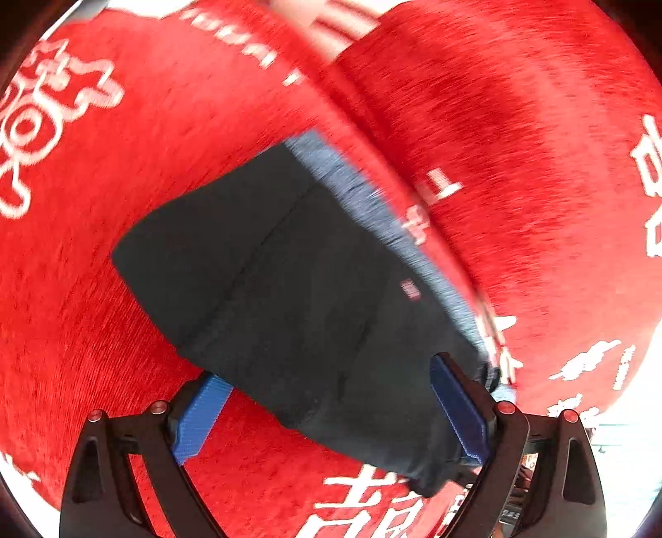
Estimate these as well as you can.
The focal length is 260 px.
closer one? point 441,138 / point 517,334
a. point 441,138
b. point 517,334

a.

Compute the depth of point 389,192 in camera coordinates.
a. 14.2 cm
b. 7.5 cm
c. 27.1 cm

c.

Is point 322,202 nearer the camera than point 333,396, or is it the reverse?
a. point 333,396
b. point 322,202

a.

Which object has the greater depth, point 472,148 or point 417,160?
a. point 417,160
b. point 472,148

a.

